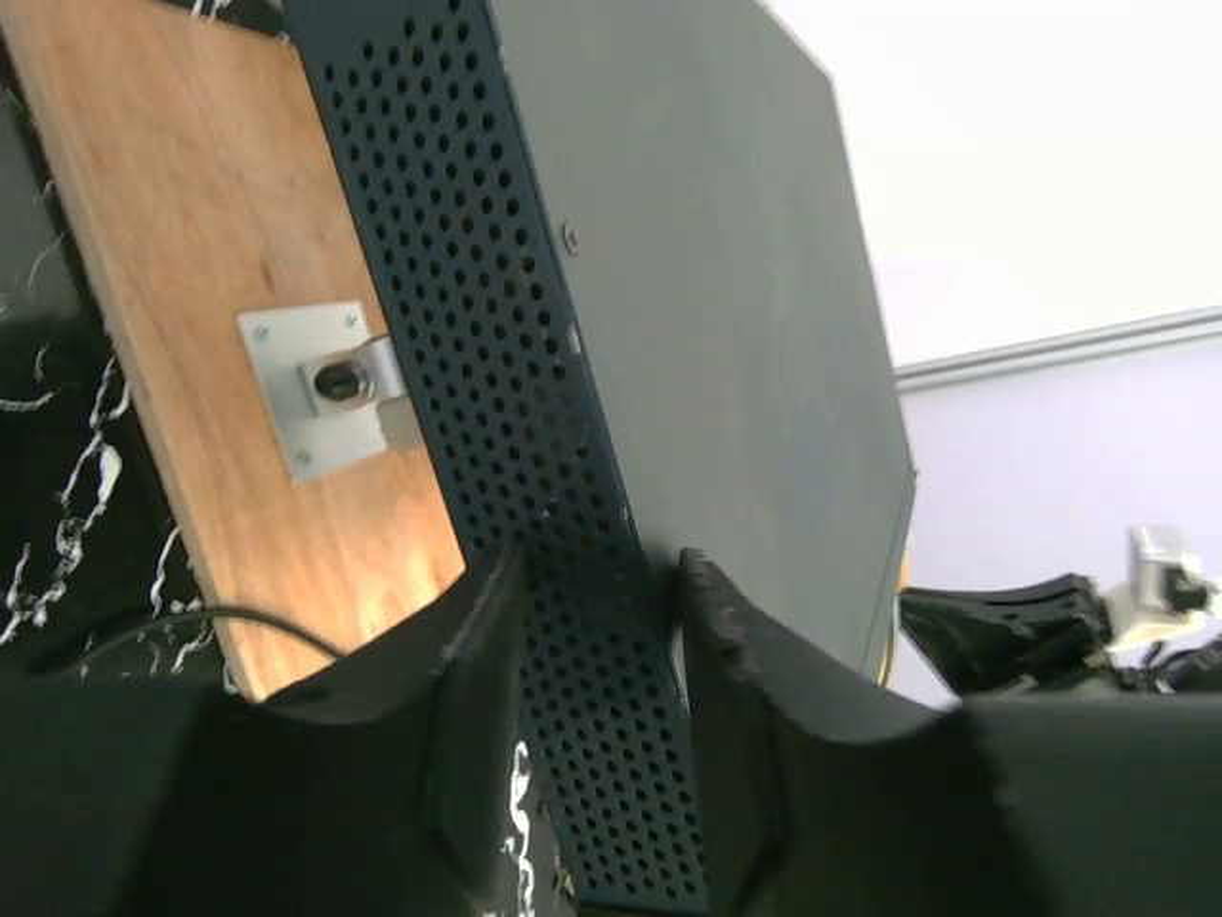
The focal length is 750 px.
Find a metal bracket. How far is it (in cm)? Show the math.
Position in the image: (333, 386)
Endpoints: (306, 306), (355, 461)
Size in the image = √((355 − 306)² + (461 − 306)²) = 163 px
Actual size ≈ 10.0 cm
Distance = focal length × actual size ÷ size in the image = 750 × 10.0 ÷ 163 = 46.0 cm
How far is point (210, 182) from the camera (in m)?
0.411
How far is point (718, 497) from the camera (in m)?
0.178
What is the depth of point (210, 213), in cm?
40.8
